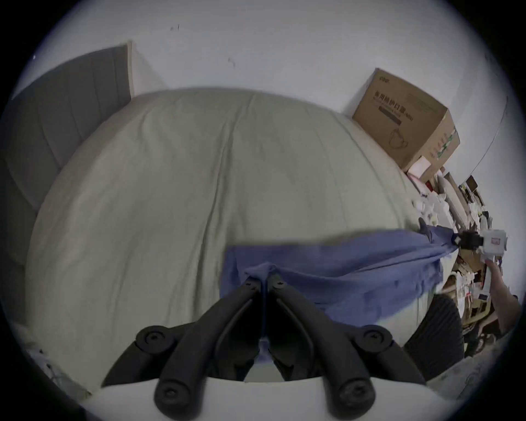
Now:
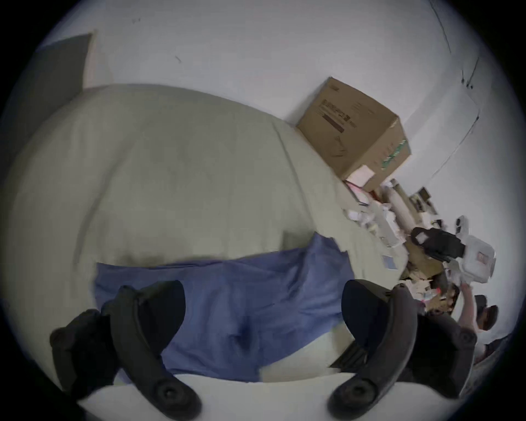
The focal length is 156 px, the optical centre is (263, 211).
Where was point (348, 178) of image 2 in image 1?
[409, 170]
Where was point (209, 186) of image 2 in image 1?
[322, 182]
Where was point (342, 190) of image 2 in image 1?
[407, 182]
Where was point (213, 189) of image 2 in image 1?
[325, 185]
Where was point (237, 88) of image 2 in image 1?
[295, 85]
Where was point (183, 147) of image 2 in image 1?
[283, 145]
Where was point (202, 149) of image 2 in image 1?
[299, 147]
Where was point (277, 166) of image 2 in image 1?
[359, 162]
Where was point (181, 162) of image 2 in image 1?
[290, 160]
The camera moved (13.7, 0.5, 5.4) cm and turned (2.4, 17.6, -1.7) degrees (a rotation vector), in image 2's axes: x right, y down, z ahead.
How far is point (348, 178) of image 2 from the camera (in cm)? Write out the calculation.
Match in image 1: (409, 170)
Lens distortion: too large to triangulate
Estimated depth: about 80.7 cm
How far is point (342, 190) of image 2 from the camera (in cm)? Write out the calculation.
Match in image 1: (407, 182)
Lens distortion: too large to triangulate
Estimated depth: about 69.6 cm
